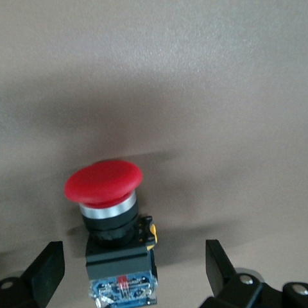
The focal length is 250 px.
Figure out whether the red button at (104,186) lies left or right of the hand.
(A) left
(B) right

(A) left

